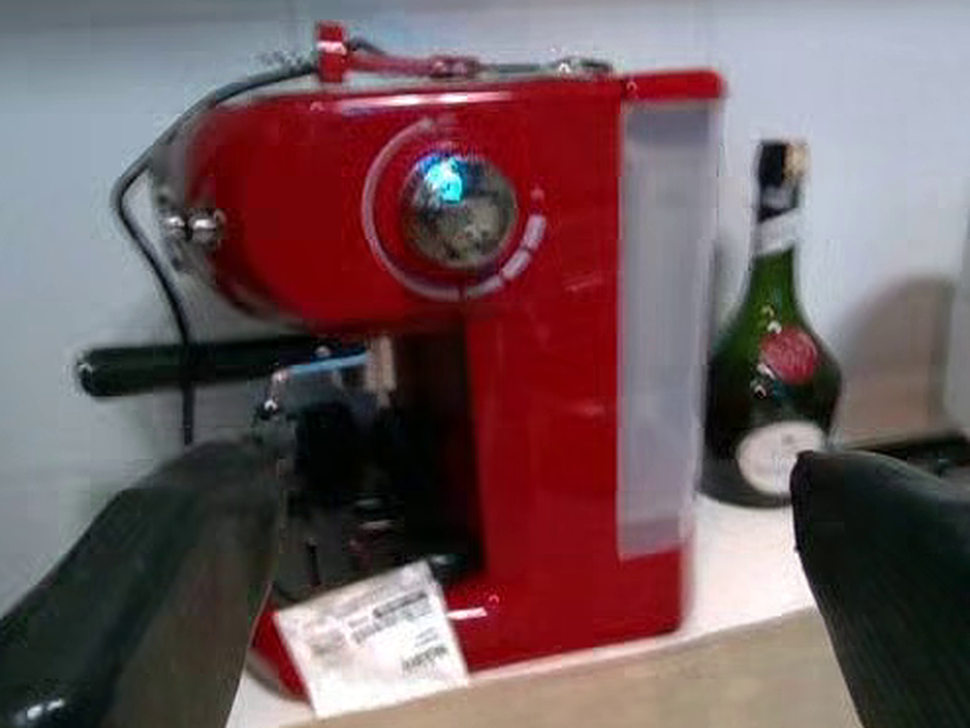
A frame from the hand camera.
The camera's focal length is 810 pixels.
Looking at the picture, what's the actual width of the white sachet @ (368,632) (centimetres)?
My estimate is 7.6 centimetres.
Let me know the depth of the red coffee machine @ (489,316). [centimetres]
I'd estimate 35.3 centimetres.
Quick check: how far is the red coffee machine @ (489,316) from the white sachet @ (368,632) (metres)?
Approximately 0.158 metres.
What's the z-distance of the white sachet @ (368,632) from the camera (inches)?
Maybe 14.8 inches.
